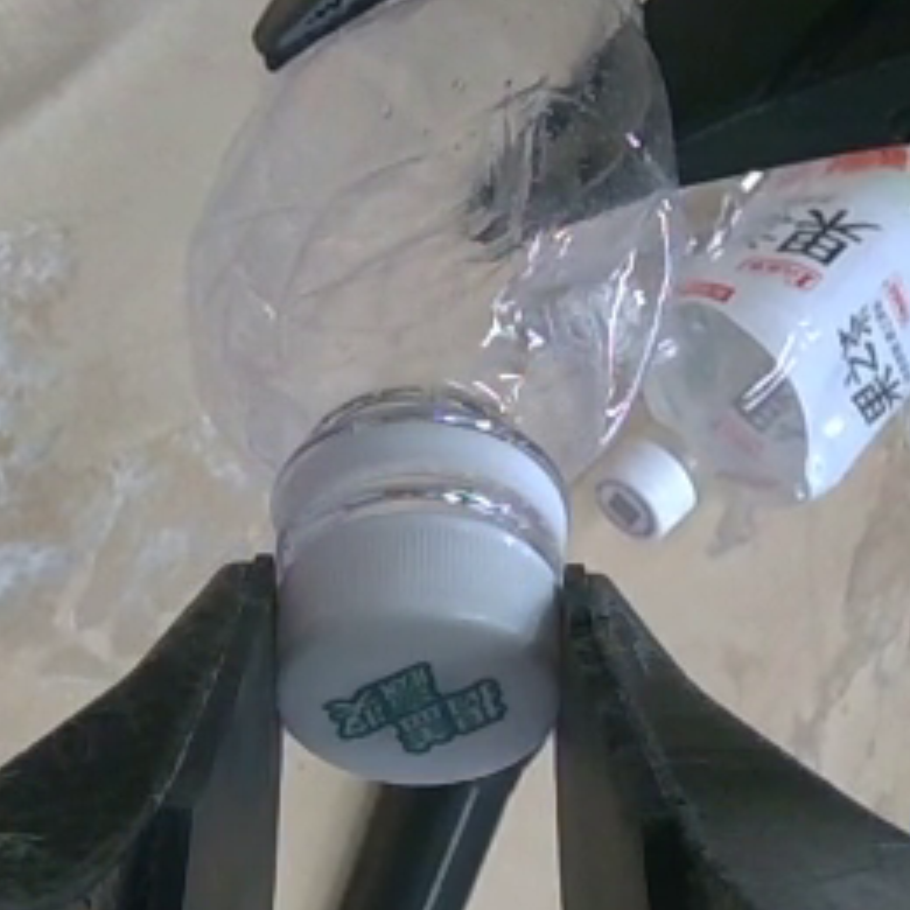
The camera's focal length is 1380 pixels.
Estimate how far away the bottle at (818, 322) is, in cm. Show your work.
Real size ≈ 8.9 cm
Opposite edges: (719, 233), (906, 402)
Apparent size = √((906 - 719)² + (402 - 233)²) = 252 px
Depth = focal length × real size / apparent size = 1380 × 8.9 / 252 = 48.7 cm
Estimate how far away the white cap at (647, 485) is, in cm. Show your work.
Real size ≈ 2.9 cm
Opposite edges: (612, 521), (674, 459)
Apparent size = √((674 - 612)² + (521 - 459)²) = 88 px
Depth = focal length × real size / apparent size = 1380 × 2.9 / 88 = 45.5 cm
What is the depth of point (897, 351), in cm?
46.7
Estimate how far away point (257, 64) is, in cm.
37.3
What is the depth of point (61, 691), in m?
0.367
